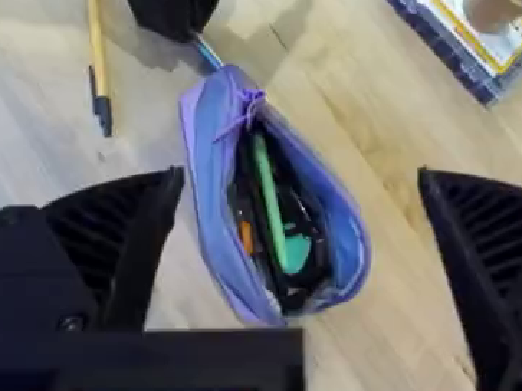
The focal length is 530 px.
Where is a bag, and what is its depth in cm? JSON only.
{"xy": [227, 112], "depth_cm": 39.0}
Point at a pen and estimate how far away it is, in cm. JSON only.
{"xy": [97, 68], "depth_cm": 45.2}
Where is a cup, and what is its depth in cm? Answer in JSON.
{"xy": [493, 6], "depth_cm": 56.7}
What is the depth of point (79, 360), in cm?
9.6
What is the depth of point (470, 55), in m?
0.58
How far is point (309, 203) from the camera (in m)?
0.44
